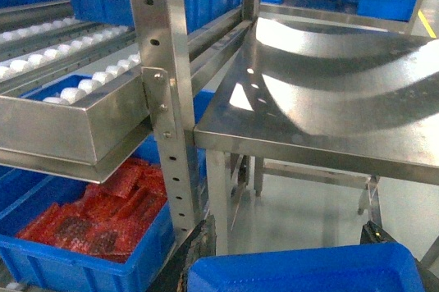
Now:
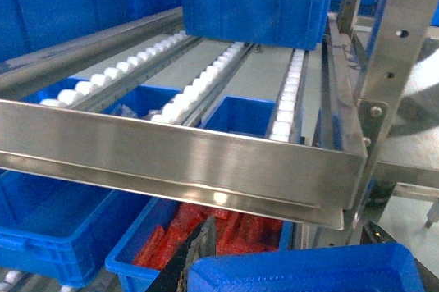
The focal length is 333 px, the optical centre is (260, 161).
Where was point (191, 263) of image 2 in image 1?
on the gripper
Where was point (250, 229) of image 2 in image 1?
[150, 208]
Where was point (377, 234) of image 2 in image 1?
on the gripper
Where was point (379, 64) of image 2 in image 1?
[147, 34]
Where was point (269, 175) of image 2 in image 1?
[21, 131]
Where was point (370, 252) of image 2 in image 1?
on the gripper
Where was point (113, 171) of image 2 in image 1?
out of view
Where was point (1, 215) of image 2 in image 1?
out of view
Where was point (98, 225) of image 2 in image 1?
out of view
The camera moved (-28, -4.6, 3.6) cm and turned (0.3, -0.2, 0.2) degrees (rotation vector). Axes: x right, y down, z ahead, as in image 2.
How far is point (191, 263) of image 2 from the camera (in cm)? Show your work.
Match in image 1: it moves with the camera, so can't triangulate
Depth by eye ≈ 7.6 cm
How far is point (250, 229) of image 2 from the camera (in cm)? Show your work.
Match in image 1: (150, 208)
Lens distortion: small
Corrected for the turn = (150, 208) rotated by (-0.3, 0.2, -0.2) degrees = (151, 210)
Shift in x = 151 - 250 = -99 px
Pixels from centre = 151 - 260 = -109 px
Depth = (focal length × move right - pixels from centre × move ahead) / shift = (333 × (-28) - (-109) × 3.6) / (-99) = (-9324 - (-392.4)) / (-99) = -8931.6 / (-99) = 90.2 cm
